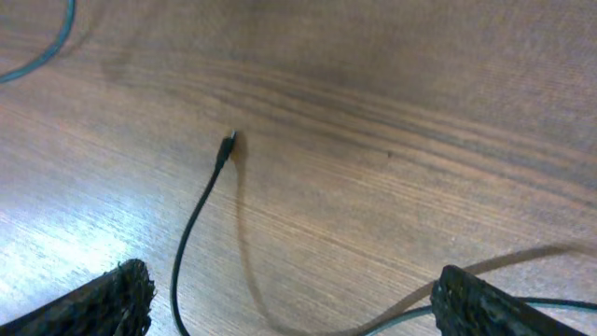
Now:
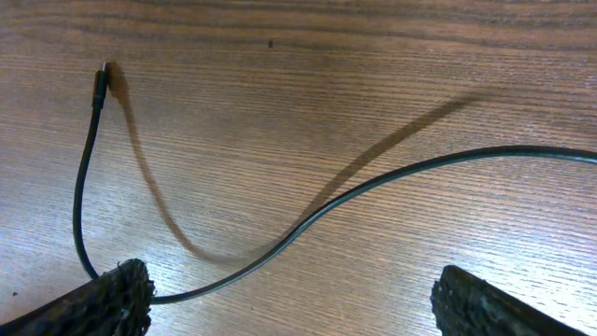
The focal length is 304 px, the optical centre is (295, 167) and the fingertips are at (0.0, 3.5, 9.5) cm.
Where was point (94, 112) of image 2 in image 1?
[215, 170]
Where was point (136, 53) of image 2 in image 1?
[264, 131]
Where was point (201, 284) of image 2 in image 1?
out of view
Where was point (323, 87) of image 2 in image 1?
[431, 202]
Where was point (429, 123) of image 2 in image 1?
[527, 259]
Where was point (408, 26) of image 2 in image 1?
[519, 173]
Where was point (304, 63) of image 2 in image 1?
[418, 178]
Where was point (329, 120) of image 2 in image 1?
[432, 233]
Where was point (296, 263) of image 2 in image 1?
out of view
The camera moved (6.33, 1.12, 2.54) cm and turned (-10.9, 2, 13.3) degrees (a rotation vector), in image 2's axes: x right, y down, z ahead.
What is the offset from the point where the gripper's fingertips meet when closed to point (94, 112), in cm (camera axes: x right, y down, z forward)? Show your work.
Same point in image 1: (215, 170)
Lens distortion: small
Corrected for the turn = (215, 170) rotated by (10.9, -2, -13.3) degrees = (199, 132)
Disparity in x = 199 - 94 = 105 px
Pixels from centre = 199 - 295 = -96 px
Depth = (focal length * move right - pixels from centre * move ahead) / disparity = (304 * 6.33 - (-96) * 2.54) / 105 = (1924.32 - (-243.84)) / 105 = 2168.16 / 105 = 20.6 cm
Right of the camera: about -13.8 cm
Down from the camera: about -3.7 cm
Offset = (right, down, depth) - fingertips = (-13.8, -3.7, 20.6) - (0.0, 3.5, 9.5) = (-13.8, -7.2, 11.1) cm
Between the fingers? no
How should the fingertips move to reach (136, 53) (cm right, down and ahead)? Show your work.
Same point in image 1: (264, 131)
Lens distortion: small
Corrected for the turn = (264, 131) rotated by (10.9, -2, -13.3) degrees = (237, 80)
Disparity in x = 237 - 136 = 101 px
Pixels from centre = 237 - 295 = -58 px
Depth = (focal length * move right - pixels from centre * move ahead) / disparity = (304 * 6.33 - (-58) * 2.54) / 101 = (1924.32 - (-147.32)) / 101 = 2071.64 / 101 = 20.5 cm
Right of the camera: about -10.9 cm
Down from the camera: about -7.7 cm
Offset = (right, down, depth) - fingertips = (-10.9, -7.7, 20.5) - (0.0, 3.5, 9.5) = (-10.9, -11.2, 11.0) cm
Between the fingers? no
